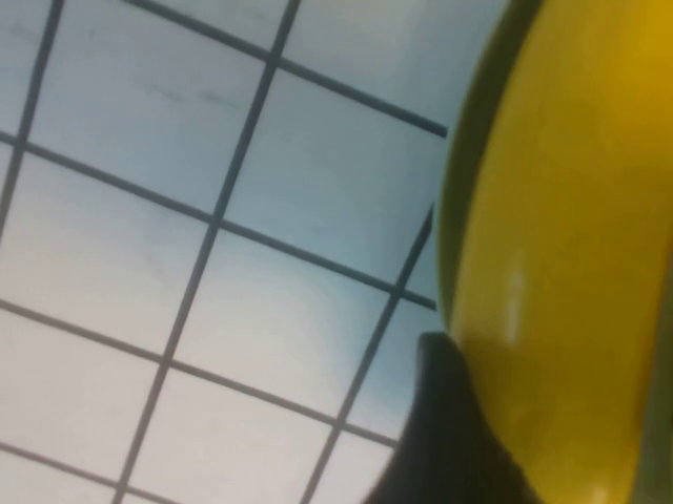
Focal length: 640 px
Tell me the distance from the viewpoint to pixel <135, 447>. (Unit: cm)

17.2 cm

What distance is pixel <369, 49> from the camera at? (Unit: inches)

5.8 in

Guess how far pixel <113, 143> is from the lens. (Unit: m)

0.152 m

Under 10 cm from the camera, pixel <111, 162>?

no

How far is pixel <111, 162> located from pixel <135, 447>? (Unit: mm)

76 mm

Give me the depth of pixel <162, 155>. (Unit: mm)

153 mm

